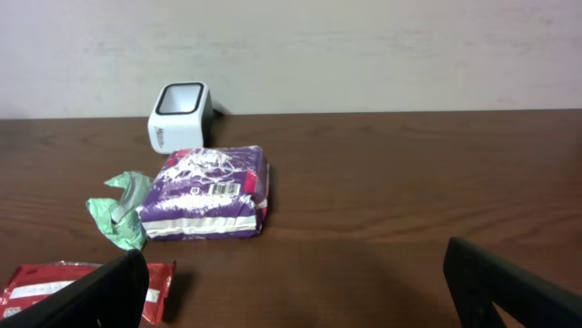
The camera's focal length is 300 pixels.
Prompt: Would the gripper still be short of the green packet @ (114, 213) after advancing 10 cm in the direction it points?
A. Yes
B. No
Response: A.

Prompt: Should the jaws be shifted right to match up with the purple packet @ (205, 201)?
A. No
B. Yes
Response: A.

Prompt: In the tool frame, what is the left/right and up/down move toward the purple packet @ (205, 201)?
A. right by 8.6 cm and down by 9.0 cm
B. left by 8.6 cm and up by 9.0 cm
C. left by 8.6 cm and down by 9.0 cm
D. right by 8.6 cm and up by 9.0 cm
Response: C.

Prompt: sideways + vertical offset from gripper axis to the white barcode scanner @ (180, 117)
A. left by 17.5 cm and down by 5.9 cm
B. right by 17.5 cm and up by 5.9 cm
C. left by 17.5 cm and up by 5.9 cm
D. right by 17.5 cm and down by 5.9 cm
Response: A.

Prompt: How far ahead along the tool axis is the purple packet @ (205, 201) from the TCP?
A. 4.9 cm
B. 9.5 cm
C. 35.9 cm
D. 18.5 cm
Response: D.

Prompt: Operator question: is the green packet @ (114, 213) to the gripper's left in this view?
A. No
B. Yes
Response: B.

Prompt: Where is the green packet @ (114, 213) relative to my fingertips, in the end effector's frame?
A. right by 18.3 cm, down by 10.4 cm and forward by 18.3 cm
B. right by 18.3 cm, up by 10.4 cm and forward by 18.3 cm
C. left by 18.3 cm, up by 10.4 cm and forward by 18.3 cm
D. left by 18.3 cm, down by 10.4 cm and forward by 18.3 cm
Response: D.

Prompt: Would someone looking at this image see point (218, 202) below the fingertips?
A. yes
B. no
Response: B.

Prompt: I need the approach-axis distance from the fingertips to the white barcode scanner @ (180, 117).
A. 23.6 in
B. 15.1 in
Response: B.

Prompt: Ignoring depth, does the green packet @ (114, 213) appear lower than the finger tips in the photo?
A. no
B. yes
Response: A.

